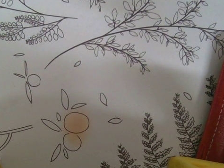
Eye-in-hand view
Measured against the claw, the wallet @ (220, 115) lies right.
